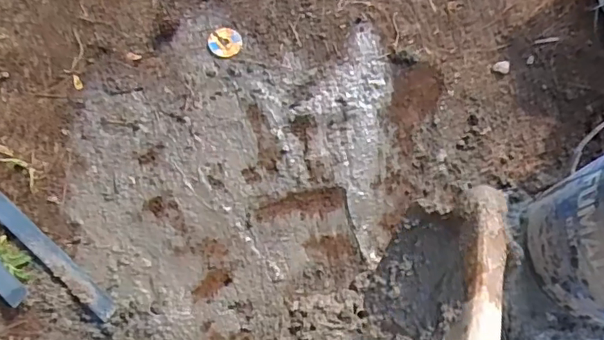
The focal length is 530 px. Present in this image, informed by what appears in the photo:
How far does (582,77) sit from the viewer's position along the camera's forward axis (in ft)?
3.362

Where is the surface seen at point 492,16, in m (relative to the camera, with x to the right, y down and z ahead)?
(0.377, -0.303, 1.042)

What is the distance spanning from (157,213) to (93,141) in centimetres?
17.2

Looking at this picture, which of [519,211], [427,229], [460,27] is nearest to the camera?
[427,229]

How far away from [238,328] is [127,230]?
24.5 cm

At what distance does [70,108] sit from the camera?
0.927 m

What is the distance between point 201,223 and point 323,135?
0.266 meters

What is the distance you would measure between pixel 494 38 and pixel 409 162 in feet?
1.030

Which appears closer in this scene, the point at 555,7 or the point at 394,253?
the point at 394,253

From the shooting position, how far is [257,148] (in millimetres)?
940

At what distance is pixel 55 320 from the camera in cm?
81.6

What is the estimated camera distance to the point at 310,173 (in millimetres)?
935

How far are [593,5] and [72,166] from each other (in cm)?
103.2

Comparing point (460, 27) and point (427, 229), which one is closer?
point (427, 229)

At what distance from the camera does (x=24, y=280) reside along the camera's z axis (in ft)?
2.692

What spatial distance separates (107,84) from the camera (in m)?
0.942

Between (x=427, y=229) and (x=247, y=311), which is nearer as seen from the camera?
(x=427, y=229)

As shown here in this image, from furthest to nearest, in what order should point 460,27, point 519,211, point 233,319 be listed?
point 460,27, point 519,211, point 233,319

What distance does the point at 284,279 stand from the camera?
87.8 centimetres

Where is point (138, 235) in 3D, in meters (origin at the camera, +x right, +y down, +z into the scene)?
(-0.271, 0.109, 0.877)

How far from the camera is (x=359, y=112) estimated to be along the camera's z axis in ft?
3.198

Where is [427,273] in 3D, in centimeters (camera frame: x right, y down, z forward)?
(17.9, 14.7, 75.3)

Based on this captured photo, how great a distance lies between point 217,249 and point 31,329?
0.999 ft
